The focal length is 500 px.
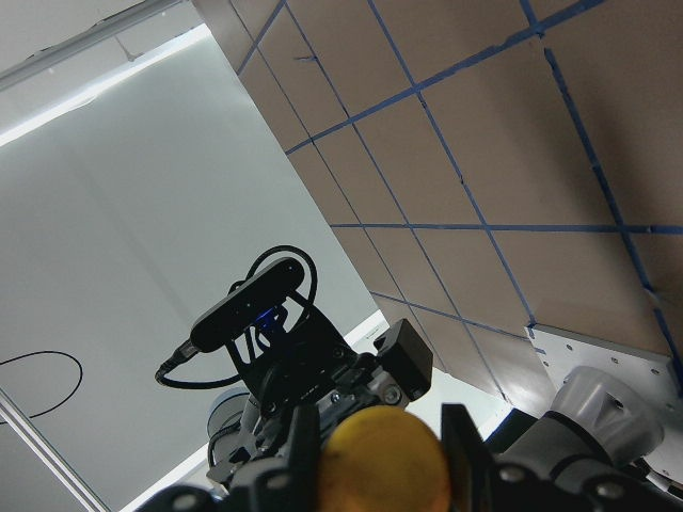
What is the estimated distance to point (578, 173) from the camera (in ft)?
1.838

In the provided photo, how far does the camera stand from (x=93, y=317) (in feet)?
6.648

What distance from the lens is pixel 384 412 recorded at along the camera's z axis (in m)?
0.136

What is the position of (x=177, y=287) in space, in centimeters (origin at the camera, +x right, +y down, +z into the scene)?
(-71.6, 13.5, 214.0)

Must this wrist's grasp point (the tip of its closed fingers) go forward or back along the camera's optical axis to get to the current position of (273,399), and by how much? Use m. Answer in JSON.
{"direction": "forward", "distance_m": 0.135}

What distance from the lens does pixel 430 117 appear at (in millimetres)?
728

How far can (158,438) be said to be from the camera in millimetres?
2181

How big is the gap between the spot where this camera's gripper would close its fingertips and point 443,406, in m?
0.022

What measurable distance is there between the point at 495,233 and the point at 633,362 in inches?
10.07

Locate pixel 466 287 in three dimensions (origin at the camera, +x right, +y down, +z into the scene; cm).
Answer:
(23.7, 6.0, 95.5)

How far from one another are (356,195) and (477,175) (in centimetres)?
44.4

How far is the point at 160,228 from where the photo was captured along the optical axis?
2.086 metres

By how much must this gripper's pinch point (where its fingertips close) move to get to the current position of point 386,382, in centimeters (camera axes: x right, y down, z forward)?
(0.8, -0.1, 6.3)

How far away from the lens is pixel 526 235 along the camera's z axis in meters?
0.704

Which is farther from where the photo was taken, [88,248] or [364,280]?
[88,248]

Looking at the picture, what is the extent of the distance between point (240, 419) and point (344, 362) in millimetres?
194

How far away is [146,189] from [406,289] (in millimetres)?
1318

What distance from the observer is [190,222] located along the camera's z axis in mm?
2129

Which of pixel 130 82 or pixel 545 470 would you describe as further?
pixel 130 82

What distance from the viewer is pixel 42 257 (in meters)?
1.931

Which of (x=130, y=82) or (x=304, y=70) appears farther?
(x=130, y=82)

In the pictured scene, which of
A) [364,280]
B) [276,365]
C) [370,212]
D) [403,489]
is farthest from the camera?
[364,280]

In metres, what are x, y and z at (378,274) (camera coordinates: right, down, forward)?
(0.092, 0.050, 1.330)

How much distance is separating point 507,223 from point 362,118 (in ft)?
1.094

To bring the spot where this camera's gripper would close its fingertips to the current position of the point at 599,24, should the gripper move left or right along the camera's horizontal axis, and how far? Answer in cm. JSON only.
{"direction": "right", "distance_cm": 21.5}

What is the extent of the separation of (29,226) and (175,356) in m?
1.915

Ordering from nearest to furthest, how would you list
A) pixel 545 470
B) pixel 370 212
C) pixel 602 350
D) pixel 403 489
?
pixel 403 489 → pixel 545 470 → pixel 602 350 → pixel 370 212
